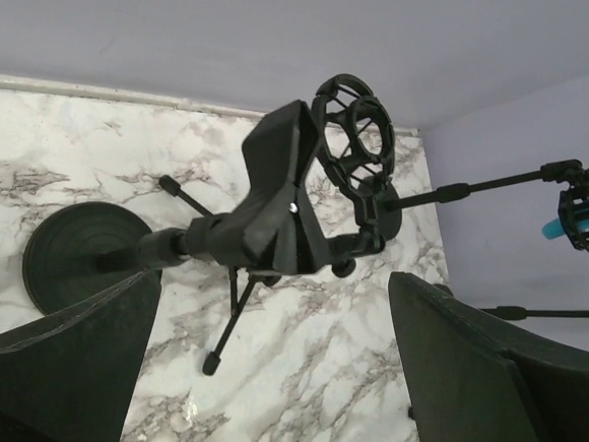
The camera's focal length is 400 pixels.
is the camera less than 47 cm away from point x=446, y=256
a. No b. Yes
a. No
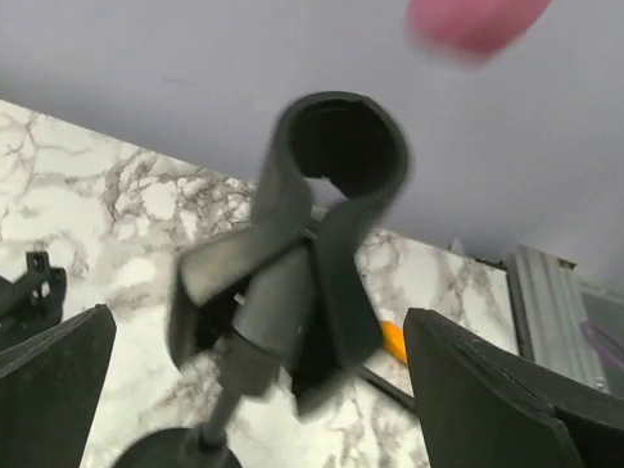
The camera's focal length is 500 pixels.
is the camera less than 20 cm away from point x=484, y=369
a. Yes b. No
a. Yes
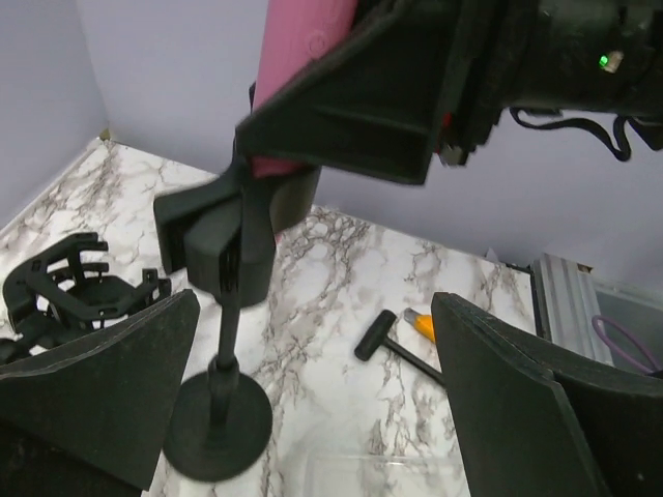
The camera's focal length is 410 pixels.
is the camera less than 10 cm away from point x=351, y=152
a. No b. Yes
a. No
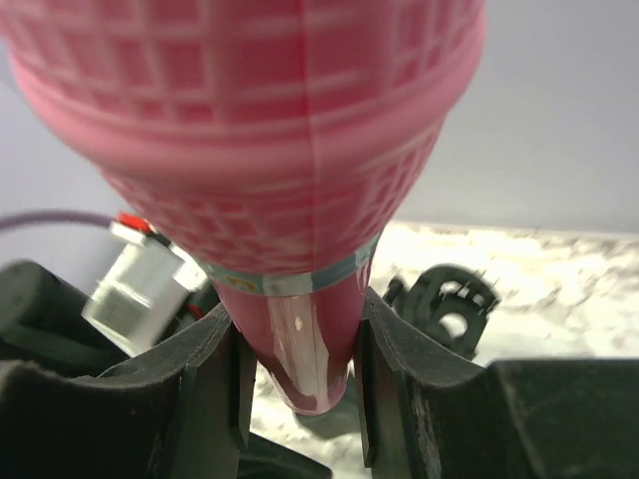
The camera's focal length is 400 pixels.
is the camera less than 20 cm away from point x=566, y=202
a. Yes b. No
b. No
